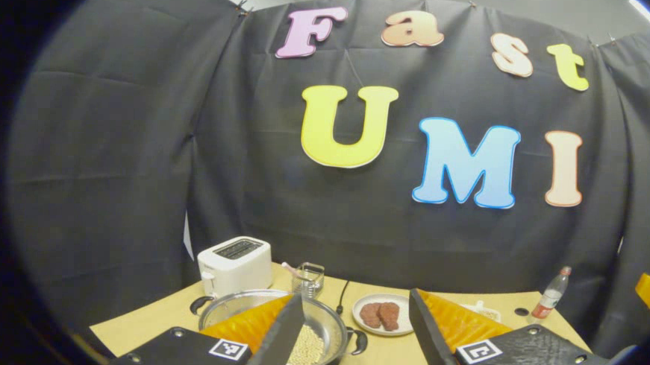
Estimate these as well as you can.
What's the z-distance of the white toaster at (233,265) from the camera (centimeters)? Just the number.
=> 55.6
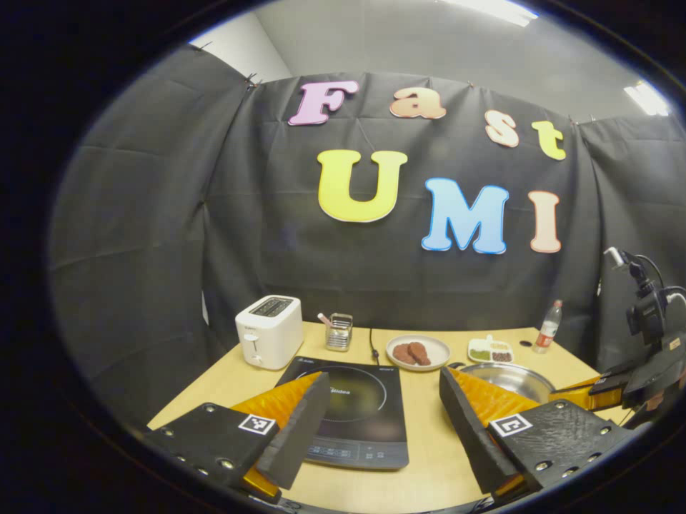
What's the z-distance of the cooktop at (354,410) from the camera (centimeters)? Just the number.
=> 37.1
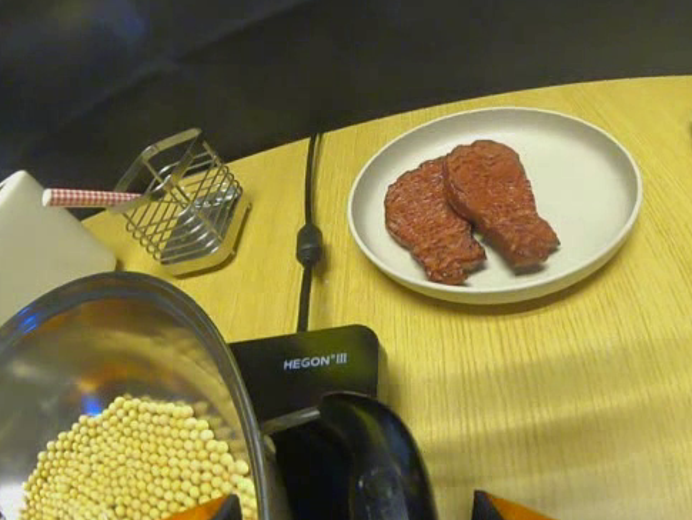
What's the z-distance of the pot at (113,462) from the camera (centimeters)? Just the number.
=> 18.6
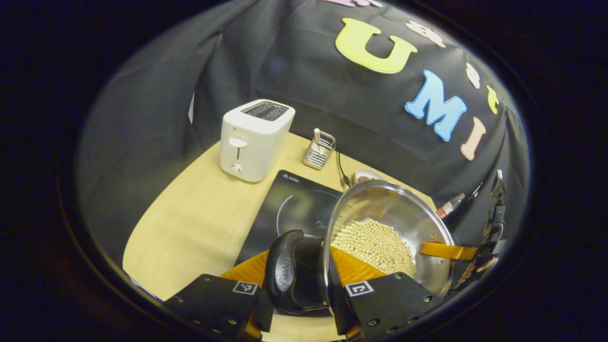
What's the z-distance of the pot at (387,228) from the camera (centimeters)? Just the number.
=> 23.4
